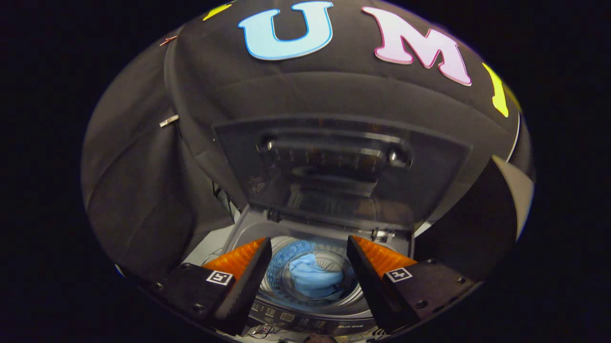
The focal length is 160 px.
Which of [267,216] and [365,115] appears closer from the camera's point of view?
[267,216]

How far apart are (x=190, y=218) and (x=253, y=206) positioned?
95.3 cm

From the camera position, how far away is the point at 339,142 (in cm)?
16.2

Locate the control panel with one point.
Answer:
[305, 321]

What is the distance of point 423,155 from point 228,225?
1.41 metres

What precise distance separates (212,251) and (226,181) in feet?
2.59

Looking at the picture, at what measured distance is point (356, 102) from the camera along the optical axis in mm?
394

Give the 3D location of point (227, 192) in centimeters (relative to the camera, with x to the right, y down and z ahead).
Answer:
(-55.6, 11.5, 95.3)

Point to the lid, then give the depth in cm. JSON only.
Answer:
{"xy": [341, 171], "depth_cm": 19.3}

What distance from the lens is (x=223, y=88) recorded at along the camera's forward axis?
43.1cm

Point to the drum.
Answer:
(281, 267)

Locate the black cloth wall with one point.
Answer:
(142, 181)

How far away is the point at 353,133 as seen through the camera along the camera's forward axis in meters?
0.15

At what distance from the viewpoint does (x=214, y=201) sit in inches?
37.77

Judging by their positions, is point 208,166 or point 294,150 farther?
point 208,166

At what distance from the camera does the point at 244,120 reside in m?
0.18

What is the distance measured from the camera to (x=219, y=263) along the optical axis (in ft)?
0.28

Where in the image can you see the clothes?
[312, 281]

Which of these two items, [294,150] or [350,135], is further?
[294,150]

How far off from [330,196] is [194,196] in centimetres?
99.5

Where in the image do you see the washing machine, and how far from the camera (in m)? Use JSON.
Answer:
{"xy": [248, 224], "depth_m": 0.316}

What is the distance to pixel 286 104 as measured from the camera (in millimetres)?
452

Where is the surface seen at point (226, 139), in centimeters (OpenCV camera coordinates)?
(-12.7, -6.8, 20.8)
